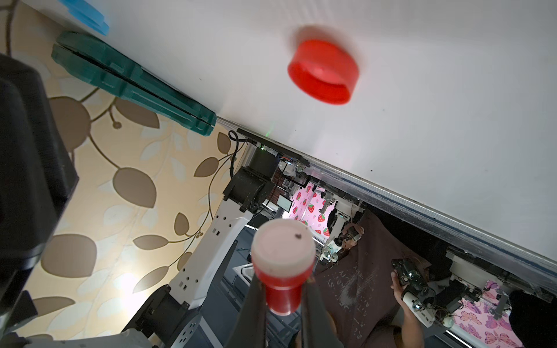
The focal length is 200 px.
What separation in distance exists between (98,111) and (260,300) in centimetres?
57.4

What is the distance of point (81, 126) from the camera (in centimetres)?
42.4

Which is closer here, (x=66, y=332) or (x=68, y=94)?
(x=68, y=94)

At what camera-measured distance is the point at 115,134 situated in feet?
1.560

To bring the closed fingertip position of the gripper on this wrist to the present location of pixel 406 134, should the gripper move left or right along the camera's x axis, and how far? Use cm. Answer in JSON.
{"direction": "right", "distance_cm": 5.4}

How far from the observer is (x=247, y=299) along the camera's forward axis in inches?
2.93

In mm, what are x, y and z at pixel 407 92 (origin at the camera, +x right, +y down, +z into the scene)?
(39, -23, 61)

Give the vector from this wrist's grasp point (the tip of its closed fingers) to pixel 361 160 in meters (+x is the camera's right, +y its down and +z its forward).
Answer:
(0.073, -0.060, 0.088)

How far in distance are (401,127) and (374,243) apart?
1.041 metres

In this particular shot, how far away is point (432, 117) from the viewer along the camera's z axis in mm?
66

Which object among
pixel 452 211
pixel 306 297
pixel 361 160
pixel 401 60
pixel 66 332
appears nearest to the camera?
pixel 401 60

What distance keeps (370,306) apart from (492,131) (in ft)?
3.599

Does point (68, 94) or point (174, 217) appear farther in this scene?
point (174, 217)

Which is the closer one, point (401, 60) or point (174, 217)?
point (401, 60)

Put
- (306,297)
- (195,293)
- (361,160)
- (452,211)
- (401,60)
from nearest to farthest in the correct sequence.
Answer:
(401,60)
(306,297)
(361,160)
(452,211)
(195,293)

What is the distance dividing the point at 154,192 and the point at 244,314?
649 mm

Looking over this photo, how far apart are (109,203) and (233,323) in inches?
116.19

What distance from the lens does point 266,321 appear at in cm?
7.6

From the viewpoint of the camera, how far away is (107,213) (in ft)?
1.696

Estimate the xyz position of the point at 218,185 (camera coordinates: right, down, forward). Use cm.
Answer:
(-26.2, 5.4, 78.5)

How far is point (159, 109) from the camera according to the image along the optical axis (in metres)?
0.375

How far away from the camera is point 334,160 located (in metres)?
0.263

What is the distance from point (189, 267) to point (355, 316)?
0.893m

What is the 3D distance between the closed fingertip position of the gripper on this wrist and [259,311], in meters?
0.028

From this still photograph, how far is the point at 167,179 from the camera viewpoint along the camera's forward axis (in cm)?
61.2

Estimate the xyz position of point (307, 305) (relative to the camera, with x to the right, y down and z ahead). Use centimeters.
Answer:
(0.9, 4.6, 7.2)

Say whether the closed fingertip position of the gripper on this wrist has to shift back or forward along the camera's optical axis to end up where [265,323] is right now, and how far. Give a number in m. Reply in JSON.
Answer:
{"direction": "back", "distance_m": 0.024}
